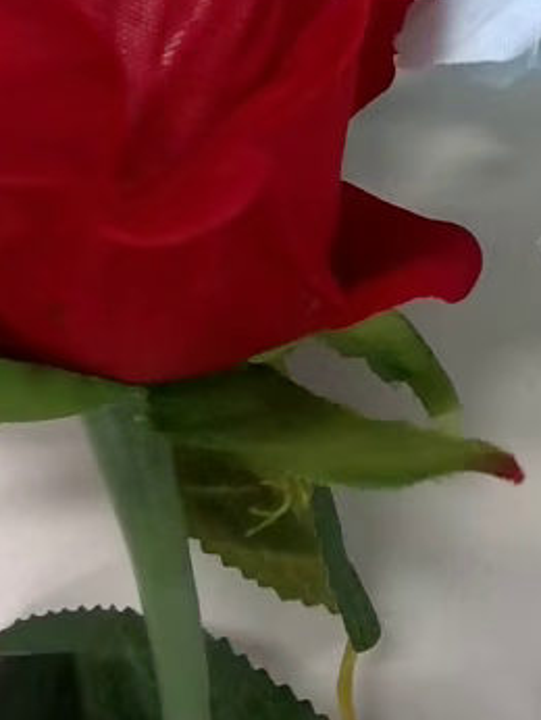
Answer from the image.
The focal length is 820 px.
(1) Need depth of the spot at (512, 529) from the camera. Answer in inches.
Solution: 4.9 inches.
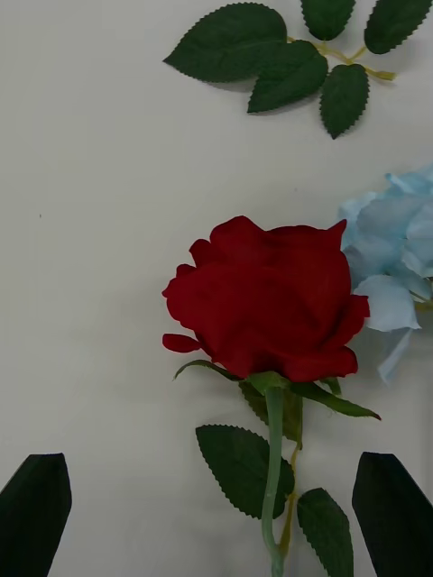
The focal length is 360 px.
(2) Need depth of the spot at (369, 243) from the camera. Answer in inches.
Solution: 6.0 inches.
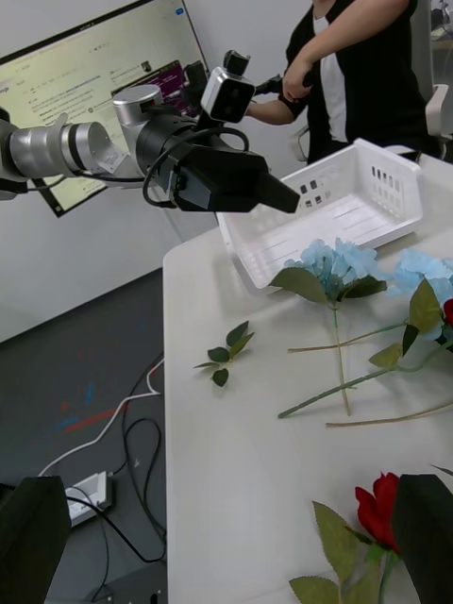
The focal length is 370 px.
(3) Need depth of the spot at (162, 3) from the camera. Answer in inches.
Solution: 72.0 inches.
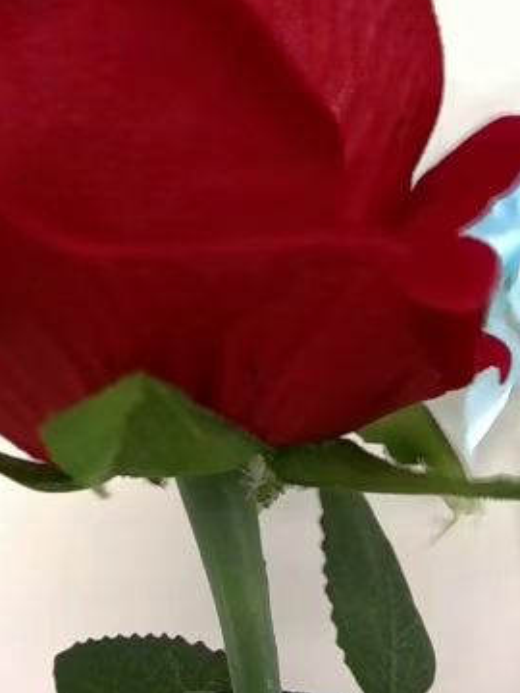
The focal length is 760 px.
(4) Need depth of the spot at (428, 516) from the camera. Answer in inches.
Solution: 11.8 inches.
